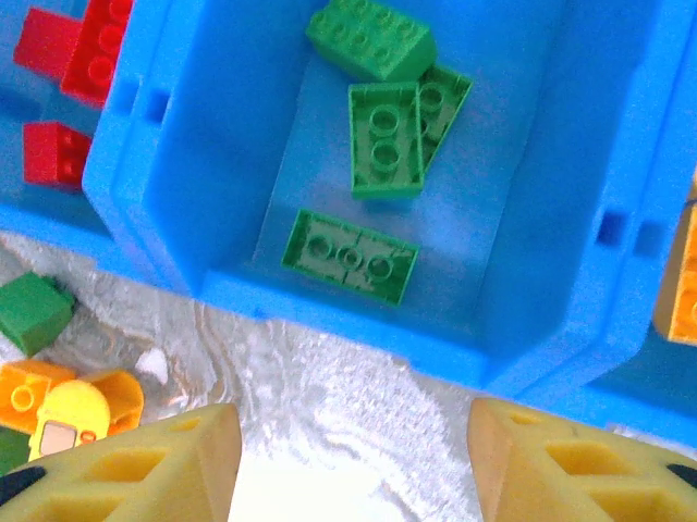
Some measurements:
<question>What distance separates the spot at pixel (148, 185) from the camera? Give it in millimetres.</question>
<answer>Looks like 134 mm.</answer>
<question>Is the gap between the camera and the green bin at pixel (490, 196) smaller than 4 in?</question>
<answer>Nope</answer>
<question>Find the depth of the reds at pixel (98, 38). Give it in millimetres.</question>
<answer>About 206 mm.</answer>
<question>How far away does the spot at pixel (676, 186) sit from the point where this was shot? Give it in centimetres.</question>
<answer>Around 12.1 cm.</answer>
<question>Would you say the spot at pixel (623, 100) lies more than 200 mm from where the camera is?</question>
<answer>Nope</answer>
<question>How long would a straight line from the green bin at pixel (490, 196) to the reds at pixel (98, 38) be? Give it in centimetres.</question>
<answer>That's roughly 21.3 cm.</answer>
